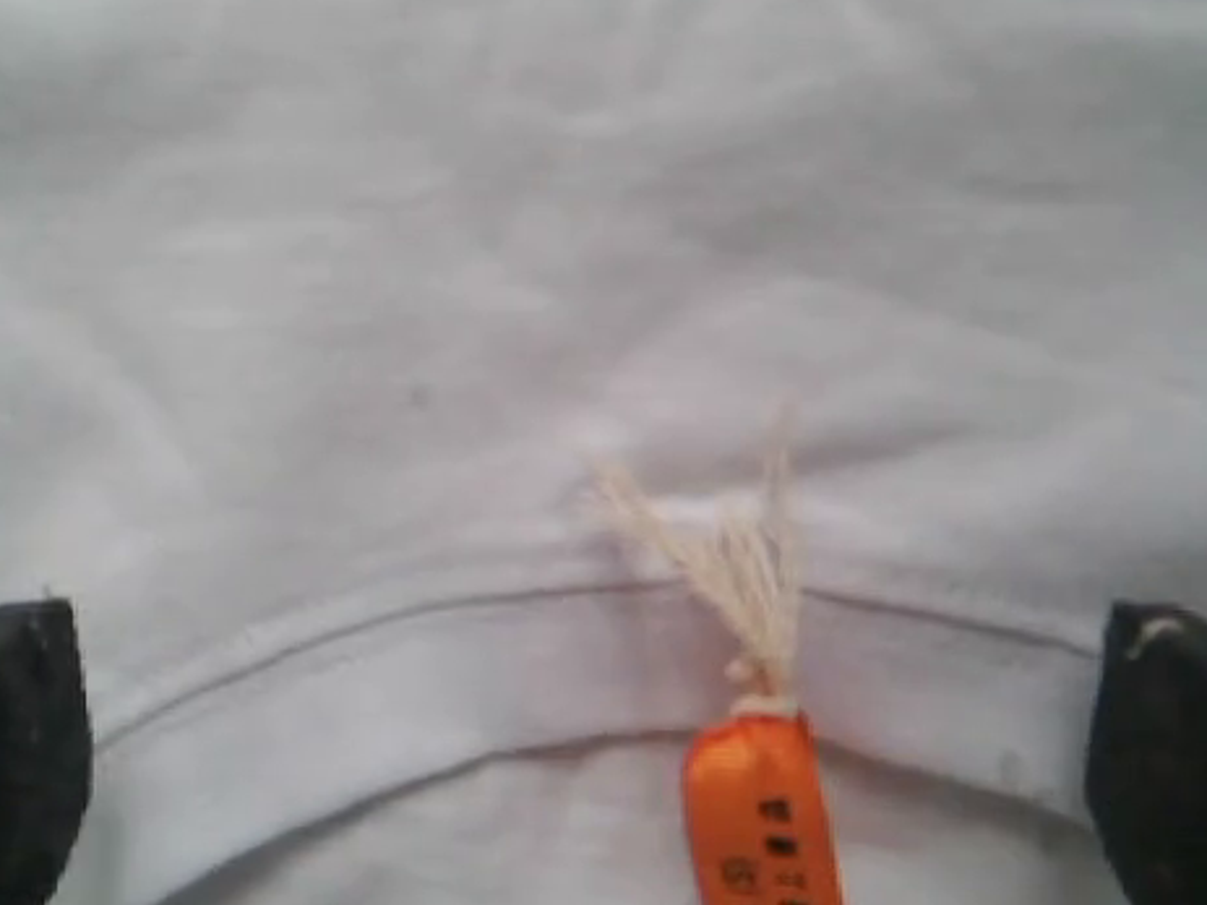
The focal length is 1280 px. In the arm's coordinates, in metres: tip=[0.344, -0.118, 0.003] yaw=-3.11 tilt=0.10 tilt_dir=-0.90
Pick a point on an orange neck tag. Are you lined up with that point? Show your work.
Orange neck tag: pixel (767, 880)
Spot straight below the gripper: (610, 593)
Gap right in the image ≈ 0.016 m
Gap up in the image ≈ -0.018 m
Image right, in the arm's axes = (cos(yaw), sin(yaw)) = (cos(-3.11), sin(-3.11)) = (-1.000, -0.032)
Image up, in the arm's axes = (-sin(yaw), cos(yaw)) = (0.032, -1.000)
Move = gap right × image right + gap up × image up = 0.016 × (-1.000, -0.032) + (-0.018) × (0.032, -1.000) = (-0.017, 0.017) m
Target = tip + move = (0.344, -0.118) + (-0.017, 0.017) = (0.327, -0.101) m
Length of the move = √((-0.017)² + 0.017²) = 0.024 m
Lined up (within 0.02 m)? 0.024 ≥ 0.02, so no
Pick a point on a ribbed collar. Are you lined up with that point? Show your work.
Ribbed collar: pixel (405, 687)
Spot straight below the gripper: (610, 593)
Gap right in the image ≈ -0.022 m
Gap up in the image ≈ -0.012 m
Image right, in the arm's axes = (cos(yaw), sin(yaw)) = (cos(-3.11), sin(-3.11)) = (-1.000, -0.032)
Image up, in the arm's axes = (-sin(yaw), cos(yaw)) = (0.032, -1.000)
Move = gap right × image right + gap up × image up = -0.022 × (-1.000, -0.032) + (-0.012) × (0.032, -1.000) = (0.022, 0.013) m
Target = tip + move = (0.344, -0.118) + (0.022, 0.013) = (0.366, -0.105) m
Length of the move = √(0.022² + 0.013²) = 0.026 m
Lined up (within 0.02 m)? 0.026 ≥ 0.02, so no
